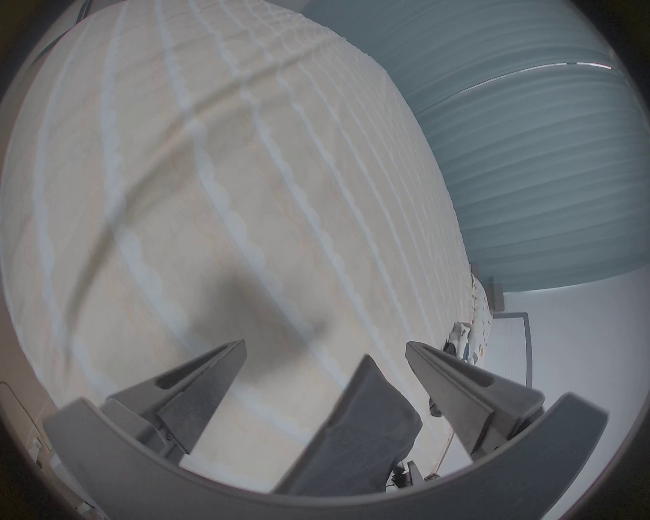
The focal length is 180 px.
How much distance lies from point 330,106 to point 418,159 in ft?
1.51

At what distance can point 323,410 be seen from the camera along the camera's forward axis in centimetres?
15.7

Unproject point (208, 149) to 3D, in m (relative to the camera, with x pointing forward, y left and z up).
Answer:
(0.117, 0.098, 0.094)

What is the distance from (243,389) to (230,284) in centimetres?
8.6

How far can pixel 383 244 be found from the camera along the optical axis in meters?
0.27

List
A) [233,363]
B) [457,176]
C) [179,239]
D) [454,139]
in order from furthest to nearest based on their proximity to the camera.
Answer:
[457,176] > [454,139] > [179,239] > [233,363]

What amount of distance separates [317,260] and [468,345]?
61.2 centimetres

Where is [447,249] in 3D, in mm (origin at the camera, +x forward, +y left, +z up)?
(591, -474, 40)

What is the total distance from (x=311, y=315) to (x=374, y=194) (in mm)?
216

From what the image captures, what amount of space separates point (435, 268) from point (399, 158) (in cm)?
31.3

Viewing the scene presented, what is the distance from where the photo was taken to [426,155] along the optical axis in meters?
0.68

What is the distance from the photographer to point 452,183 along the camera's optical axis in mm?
1090

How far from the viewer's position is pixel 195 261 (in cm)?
10.8

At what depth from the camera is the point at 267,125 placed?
0.16 meters

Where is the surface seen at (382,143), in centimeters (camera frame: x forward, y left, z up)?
(33.9, -12.9, 26.1)

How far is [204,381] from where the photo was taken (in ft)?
0.17

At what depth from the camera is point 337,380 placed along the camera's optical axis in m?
0.18

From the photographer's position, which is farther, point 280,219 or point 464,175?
point 464,175

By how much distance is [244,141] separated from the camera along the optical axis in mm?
140

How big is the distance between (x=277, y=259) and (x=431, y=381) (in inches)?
5.47

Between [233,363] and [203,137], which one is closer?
[233,363]

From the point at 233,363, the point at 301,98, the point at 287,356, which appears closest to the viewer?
the point at 233,363

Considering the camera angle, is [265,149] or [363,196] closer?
[265,149]
